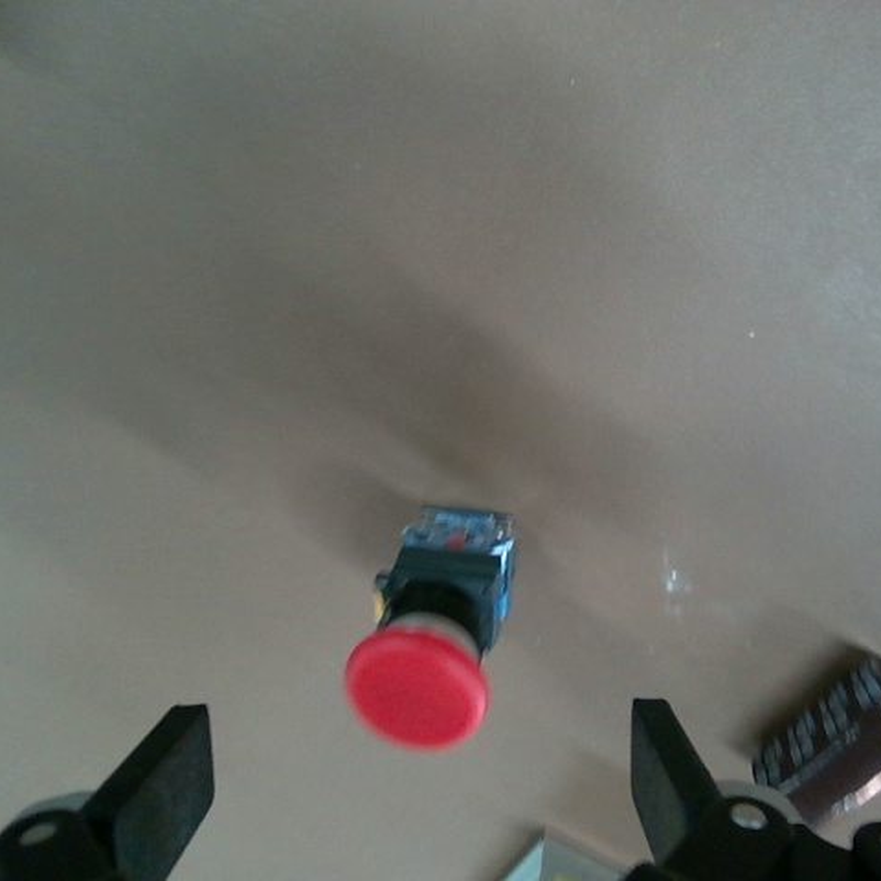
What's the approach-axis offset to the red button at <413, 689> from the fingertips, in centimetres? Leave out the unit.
2.0
